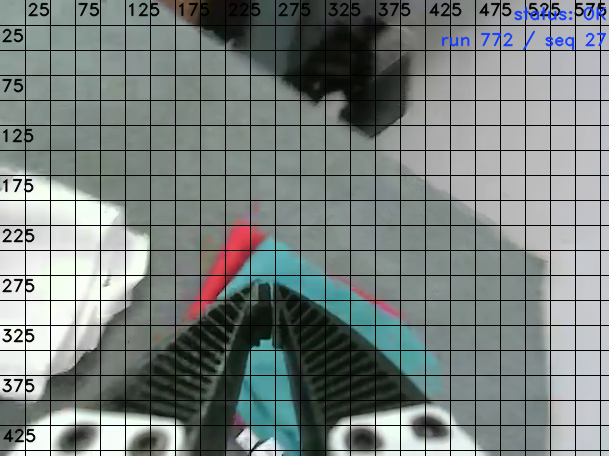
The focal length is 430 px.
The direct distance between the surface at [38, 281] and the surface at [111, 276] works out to 1.7 inches.
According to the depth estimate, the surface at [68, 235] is 11.8 inches from the camera.
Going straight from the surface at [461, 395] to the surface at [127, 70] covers 17.1 inches.
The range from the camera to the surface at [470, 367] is 17.7 inches.
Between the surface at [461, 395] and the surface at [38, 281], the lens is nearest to the surface at [38, 281].
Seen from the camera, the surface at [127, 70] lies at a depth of 14.4 inches.
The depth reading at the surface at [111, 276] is 12.1 inches.
